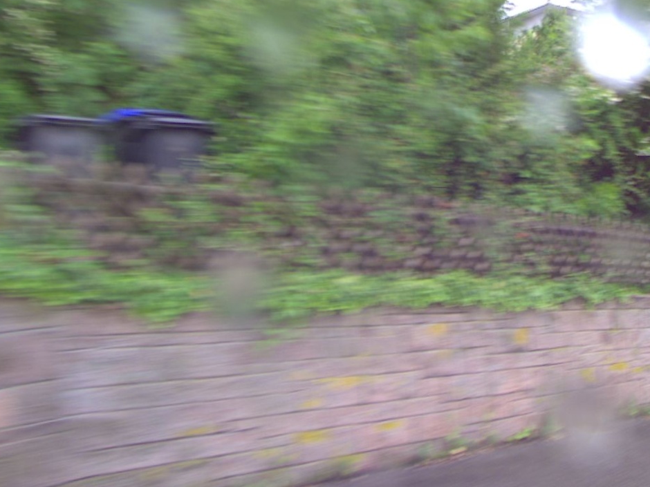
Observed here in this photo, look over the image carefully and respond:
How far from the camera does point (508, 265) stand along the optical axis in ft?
18.1

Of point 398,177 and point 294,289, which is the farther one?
point 398,177

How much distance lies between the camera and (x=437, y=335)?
4928 mm

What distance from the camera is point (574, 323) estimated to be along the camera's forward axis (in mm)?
5876

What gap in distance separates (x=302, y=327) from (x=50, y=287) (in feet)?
4.75

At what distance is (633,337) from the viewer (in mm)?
6394

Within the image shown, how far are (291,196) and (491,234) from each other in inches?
79.4

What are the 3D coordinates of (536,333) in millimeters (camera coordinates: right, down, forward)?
(1771, 728, 5548)

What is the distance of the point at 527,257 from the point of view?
5.66m

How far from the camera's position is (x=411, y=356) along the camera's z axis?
4.79m

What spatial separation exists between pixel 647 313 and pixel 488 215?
204 cm

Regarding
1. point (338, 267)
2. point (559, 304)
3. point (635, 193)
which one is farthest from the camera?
point (635, 193)

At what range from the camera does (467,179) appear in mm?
6087

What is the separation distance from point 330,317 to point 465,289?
123cm

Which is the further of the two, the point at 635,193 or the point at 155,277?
the point at 635,193

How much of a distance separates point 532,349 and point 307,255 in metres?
2.24

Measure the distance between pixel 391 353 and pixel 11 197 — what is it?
2.43 m

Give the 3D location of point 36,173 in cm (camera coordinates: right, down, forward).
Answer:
(-141, -33, 368)

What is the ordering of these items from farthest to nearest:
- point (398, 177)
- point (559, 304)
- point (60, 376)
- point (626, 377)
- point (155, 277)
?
point (626, 377) → point (559, 304) → point (398, 177) → point (155, 277) → point (60, 376)

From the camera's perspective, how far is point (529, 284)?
5561 millimetres

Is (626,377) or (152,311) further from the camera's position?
(626,377)

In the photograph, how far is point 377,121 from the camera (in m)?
5.20

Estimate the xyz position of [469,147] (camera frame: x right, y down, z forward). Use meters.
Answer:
(1.37, -0.87, 6.38)
